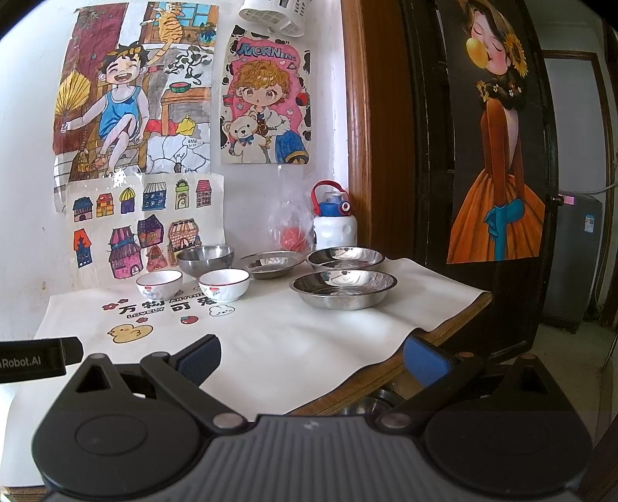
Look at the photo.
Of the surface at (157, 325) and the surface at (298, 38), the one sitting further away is the surface at (298, 38).
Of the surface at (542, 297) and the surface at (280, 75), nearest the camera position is the surface at (280, 75).
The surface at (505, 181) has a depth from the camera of 88 cm.
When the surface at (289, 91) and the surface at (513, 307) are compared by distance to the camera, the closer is the surface at (289, 91).
